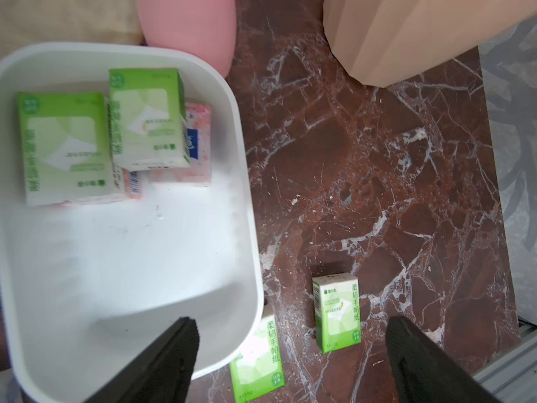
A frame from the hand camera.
Which vertical line of a 3x3 composition grid lies closer to the green packet near (63, 121): left or right?
left
Gripper shoves the green packet near (63, 121) sideways, camera view: which way does it go, right or left?
left
